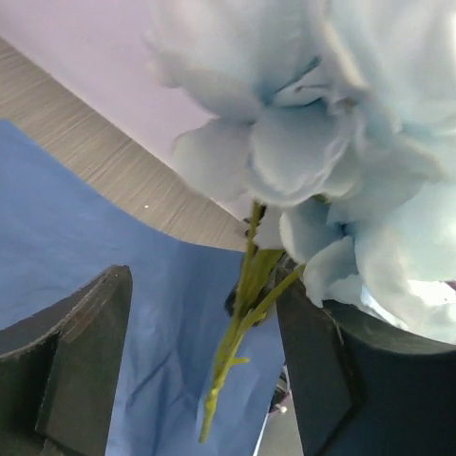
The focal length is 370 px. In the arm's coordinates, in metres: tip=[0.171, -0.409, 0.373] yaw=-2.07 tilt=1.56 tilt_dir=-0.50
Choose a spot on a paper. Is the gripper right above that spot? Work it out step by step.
Paper: pixel (8, 232)
Going straight down, the gripper lands at: (47, 432)
Offset right in the picture: about -0.107 m
Offset up in the picture: about 0.222 m
Picture right, in the arm's axes = (cos(yaw), sin(yaw)) = (cos(-2.07), sin(-2.07)) = (-0.479, -0.878)
Picture up, in the arm's axes = (-sin(yaw), cos(yaw)) = (0.878, -0.479)
Move = offset right * picture right + offset up * picture up = -0.107 * (-0.479, -0.878) + 0.222 * (0.878, -0.479) = (0.246, -0.012) m
Goal = tip + move = (0.171, -0.409) + (0.246, -0.012) = (0.417, -0.421) m
Length of the move = sqrt(0.246^2 + (-0.012)^2) = 0.246 m
Lined up (within 0.02 m)? 0.246 >= 0.02, so no
